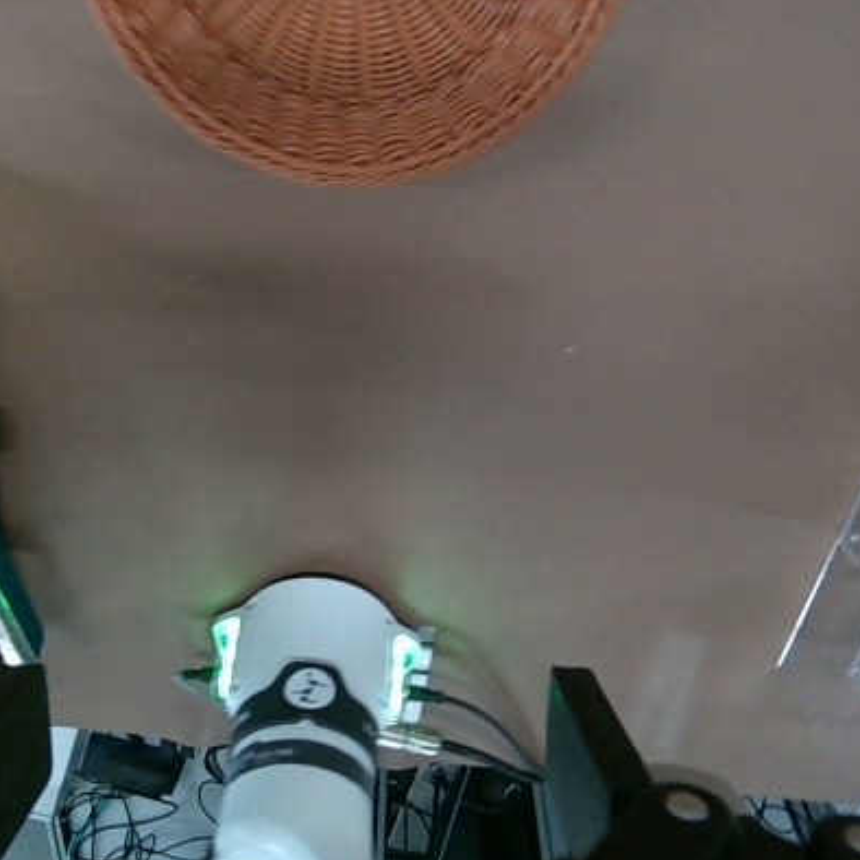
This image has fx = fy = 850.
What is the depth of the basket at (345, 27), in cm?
44.9
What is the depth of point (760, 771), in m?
0.86
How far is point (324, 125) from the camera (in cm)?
50.0
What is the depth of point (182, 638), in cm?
79.5
